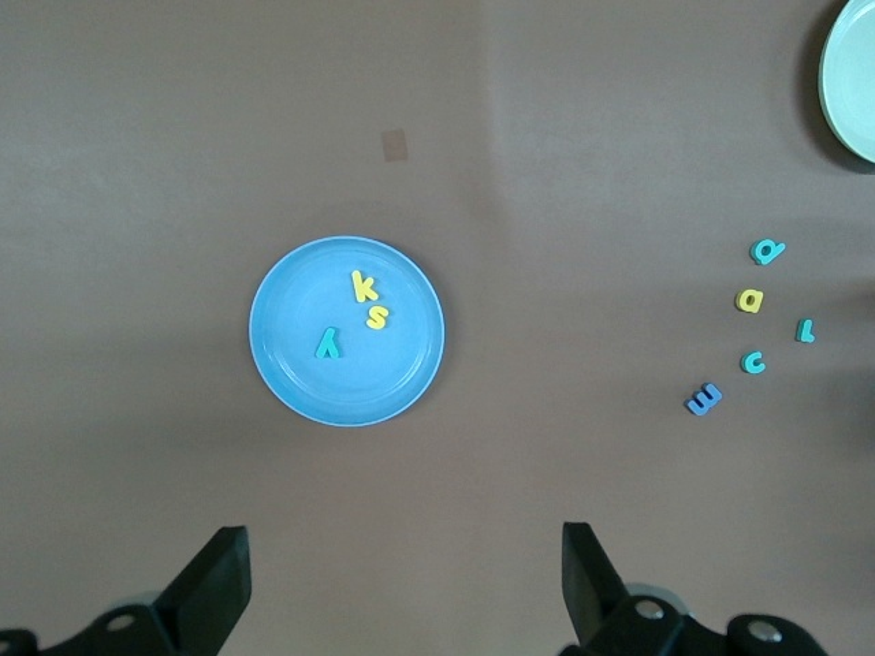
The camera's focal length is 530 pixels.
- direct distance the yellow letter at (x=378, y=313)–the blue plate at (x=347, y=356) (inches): 2.2
